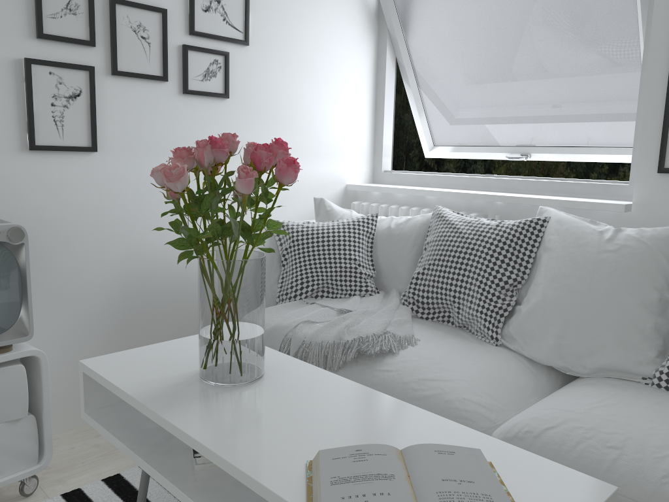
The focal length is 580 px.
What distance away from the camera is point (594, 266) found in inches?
71.0

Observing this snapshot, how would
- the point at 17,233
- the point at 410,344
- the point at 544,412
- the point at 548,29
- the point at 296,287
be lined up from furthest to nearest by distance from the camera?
the point at 548,29 → the point at 296,287 → the point at 410,344 → the point at 17,233 → the point at 544,412

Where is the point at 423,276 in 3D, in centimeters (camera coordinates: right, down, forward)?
(34, 10, 224)

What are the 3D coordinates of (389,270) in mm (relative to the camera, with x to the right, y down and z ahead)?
(231, 83, 2427)

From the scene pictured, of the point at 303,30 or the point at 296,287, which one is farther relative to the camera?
the point at 303,30

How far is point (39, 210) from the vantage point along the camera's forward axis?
205 centimetres

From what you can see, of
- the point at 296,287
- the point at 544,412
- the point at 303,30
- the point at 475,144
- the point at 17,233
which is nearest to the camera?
the point at 544,412

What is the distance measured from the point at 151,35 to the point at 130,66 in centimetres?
15

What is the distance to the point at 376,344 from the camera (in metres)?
1.87

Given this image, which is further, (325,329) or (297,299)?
(297,299)

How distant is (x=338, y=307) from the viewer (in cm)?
221

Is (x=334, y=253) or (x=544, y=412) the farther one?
(x=334, y=253)

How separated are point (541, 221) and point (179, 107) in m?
1.49

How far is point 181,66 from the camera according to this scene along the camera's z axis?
236cm

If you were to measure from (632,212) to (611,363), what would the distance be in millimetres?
756

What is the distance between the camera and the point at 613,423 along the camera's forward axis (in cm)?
139

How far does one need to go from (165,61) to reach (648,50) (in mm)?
1867

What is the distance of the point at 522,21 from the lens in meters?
2.63

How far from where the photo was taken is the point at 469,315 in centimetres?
204

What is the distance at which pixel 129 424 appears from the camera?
148 centimetres

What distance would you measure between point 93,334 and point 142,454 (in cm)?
105

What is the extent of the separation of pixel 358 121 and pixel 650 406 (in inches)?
82.5

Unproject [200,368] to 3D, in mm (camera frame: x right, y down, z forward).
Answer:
(-325, 286, 1411)
